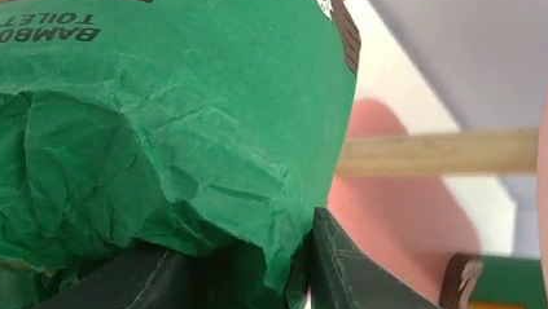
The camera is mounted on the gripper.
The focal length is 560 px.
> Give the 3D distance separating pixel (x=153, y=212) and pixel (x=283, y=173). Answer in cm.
Around 3.3 cm
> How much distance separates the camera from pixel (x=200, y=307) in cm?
Around 11.9 cm
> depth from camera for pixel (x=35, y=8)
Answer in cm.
Around 11.6 cm
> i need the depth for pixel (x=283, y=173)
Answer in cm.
Around 12.5 cm
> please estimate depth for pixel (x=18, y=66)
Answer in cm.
Around 10.5 cm
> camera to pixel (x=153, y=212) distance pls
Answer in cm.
Around 10.4 cm
